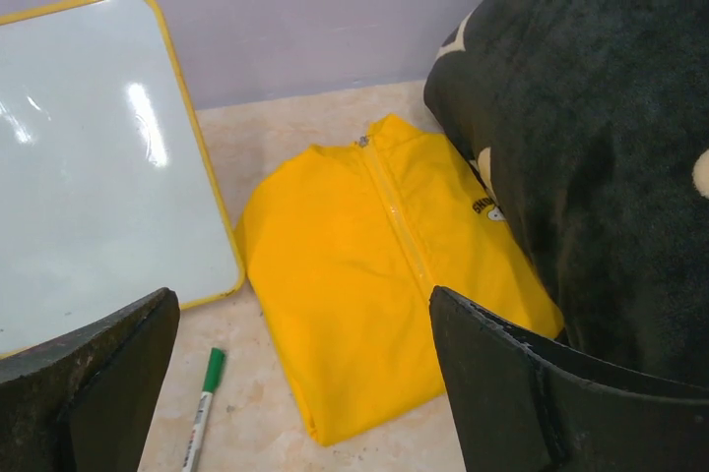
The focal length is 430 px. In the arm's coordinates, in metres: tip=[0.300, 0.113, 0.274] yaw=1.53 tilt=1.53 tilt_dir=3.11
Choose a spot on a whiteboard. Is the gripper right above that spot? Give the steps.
Whiteboard: at (61, 213)
Spot straight below the gripper: (351, 454)
Gap right in the image ~ -0.240 m
Gap up in the image ~ 0.173 m
Image right, in the arm's axes = (cos(yaw), sin(yaw)) = (cos(1.53), sin(1.53)) = (0.041, 0.999)
Image up, in the arm's axes = (-sin(yaw), cos(yaw)) = (-0.999, 0.041)
Move = gap right * image right + gap up * image up = -0.240 * (0.041, 0.999) + 0.173 * (-0.999, 0.041) = (-0.183, -0.233) m
Target = tip + move = (0.300, 0.113) + (-0.183, -0.233) = (0.117, -0.120) m
Length of the move = sqrt((-0.183)**2 + (-0.233)**2) = 0.296 m
Lined up (within 0.02 m)? 0.296 >= 0.02, so no
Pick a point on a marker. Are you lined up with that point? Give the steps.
Marker: at (218, 356)
Spot straight below the gripper: (351, 454)
Gap right in the image ~ -0.122 m
Gap up in the image ~ 0.086 m
Image right, in the arm's axes = (cos(yaw), sin(yaw)) = (cos(1.53), sin(1.53)) = (0.041, 0.999)
Image up, in the arm's axes = (-sin(yaw), cos(yaw)) = (-0.999, 0.041)
Move = gap right * image right + gap up * image up = -0.122 * (0.041, 0.999) + 0.086 * (-0.999, 0.041) = (-0.091, -0.118) m
Target = tip + move = (0.300, 0.113) + (-0.091, -0.118) = (0.209, -0.005) m
Length of the move = sqrt((-0.091)**2 + (-0.118)**2) = 0.149 m
Lined up (within 0.02 m)? 0.149 >= 0.02, so no
